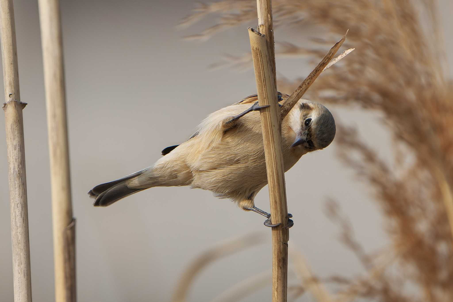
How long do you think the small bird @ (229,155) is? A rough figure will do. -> 10 centimetres.
